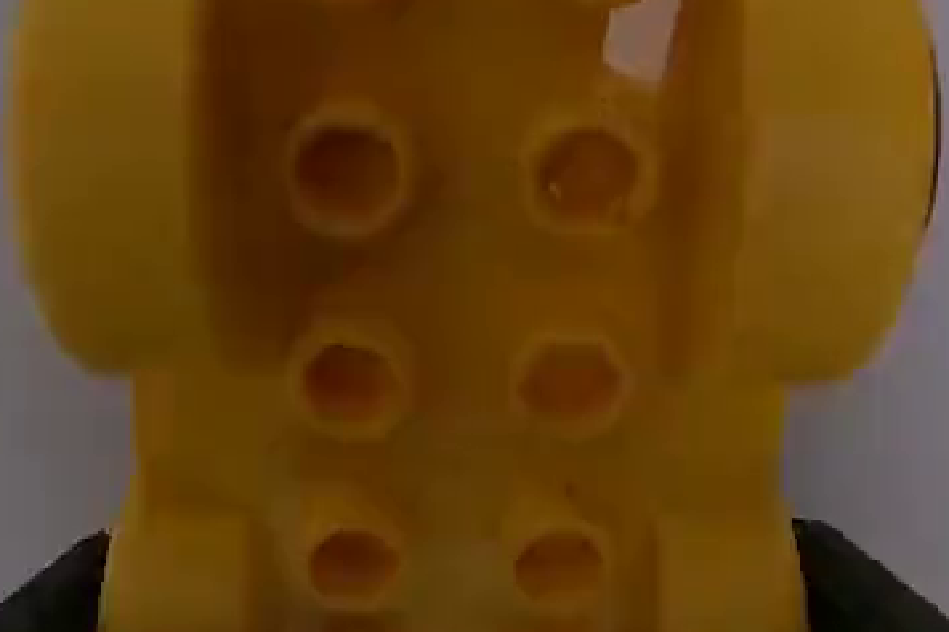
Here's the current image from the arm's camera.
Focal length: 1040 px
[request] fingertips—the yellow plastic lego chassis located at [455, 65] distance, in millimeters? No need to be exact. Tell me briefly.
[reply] It measures 52 mm.
